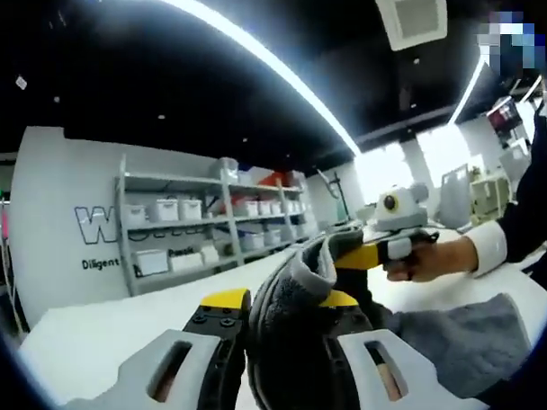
what is distance of the spot at column 246, row 132 to the camera
Give it in cm. Tell me briefly. Answer: 324 cm from the camera.
what is distance of the spot at column 359, row 194 to the camera
Give it in cm. Tell me briefly. Answer: 546 cm from the camera.
what is distance of the spot at column 382, row 72 to the camera
Give it in cm. Tell me briefly. Answer: 212 cm from the camera.
what is distance of the spot at column 349, row 234 to the camera
Give it in cm. Tell me briefly. Answer: 18 cm from the camera.
what is distance of the spot at column 266, row 78 to the camera
Give it in cm. Tell me briefly. Answer: 212 cm from the camera.
what is distance of the spot at column 294, row 230 to the camera
Give it in cm. Tell me briefly. Answer: 423 cm from the camera.
What's the camera's distance to the spot at column 322, row 129, in cm? Answer in a sentence. Answer: It's 380 cm away.
I'm wondering how far the spot at column 359, row 194 is from the spot at column 382, row 72. Give it in cm. Answer in a sentence. Answer: My estimate is 390 cm.
